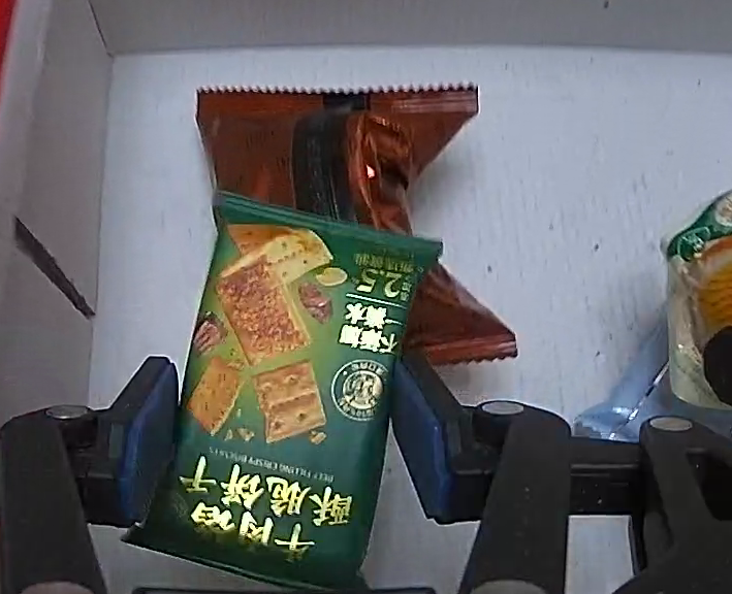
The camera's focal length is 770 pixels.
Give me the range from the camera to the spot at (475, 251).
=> Somewhere near 25.0 centimeters.
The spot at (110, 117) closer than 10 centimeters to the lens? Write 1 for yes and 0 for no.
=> 0
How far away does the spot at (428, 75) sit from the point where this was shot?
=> Roughly 26.8 centimeters from the viewpoint.
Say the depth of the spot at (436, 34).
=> That's 26.5 centimeters.
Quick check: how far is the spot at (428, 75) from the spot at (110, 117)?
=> Best guess: 11.4 centimeters.
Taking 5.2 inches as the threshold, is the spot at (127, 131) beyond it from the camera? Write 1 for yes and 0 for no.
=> 1
